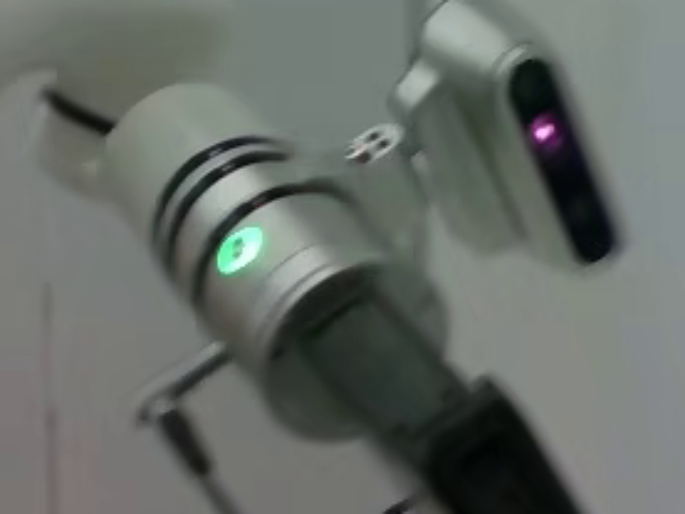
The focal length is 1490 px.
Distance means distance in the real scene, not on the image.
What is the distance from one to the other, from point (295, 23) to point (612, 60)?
0.49m

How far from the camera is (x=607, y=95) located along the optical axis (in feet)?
3.30

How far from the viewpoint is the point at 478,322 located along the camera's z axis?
1.29 meters

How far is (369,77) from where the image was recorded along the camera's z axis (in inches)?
56.40

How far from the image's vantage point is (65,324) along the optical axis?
149.5cm

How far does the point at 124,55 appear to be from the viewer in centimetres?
58.3

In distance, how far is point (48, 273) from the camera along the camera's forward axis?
1482 mm

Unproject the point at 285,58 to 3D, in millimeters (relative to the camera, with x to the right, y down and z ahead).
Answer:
(-55, -190, 1425)

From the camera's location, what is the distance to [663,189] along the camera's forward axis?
3.078 feet

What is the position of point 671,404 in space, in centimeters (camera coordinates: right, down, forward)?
(20.9, 9.4, 95.6)

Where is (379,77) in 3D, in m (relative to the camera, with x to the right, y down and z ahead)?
(0.035, -0.173, 1.433)

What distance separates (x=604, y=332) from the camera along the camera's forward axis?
1.04 meters

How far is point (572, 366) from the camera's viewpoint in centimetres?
110.0
